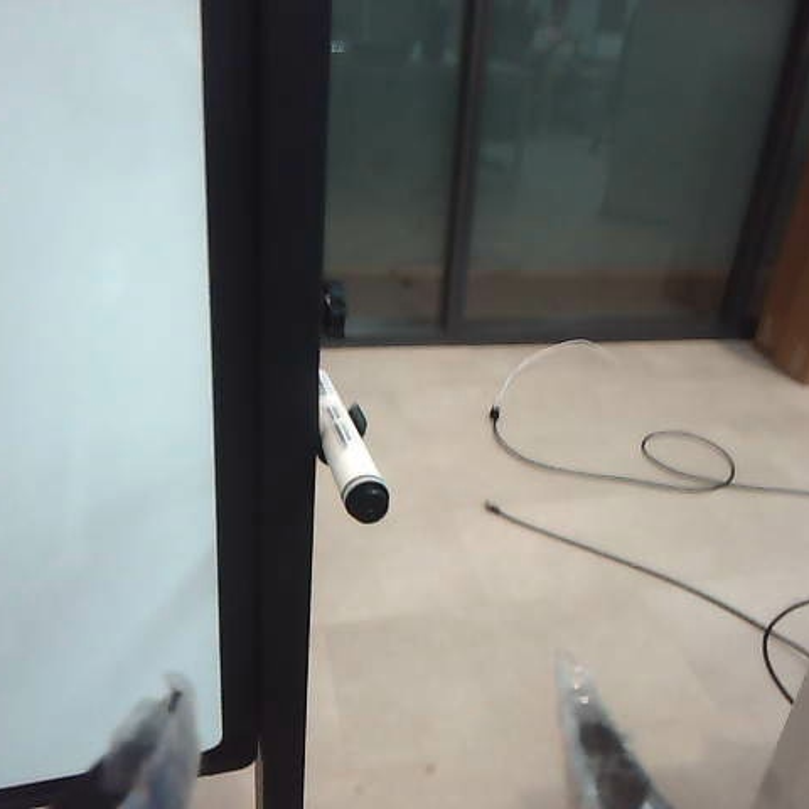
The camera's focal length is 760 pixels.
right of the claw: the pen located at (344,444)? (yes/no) No
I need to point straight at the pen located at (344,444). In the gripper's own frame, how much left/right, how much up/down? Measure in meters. left: 0.033, down: 0.076
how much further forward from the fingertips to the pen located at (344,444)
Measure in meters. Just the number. 0.166
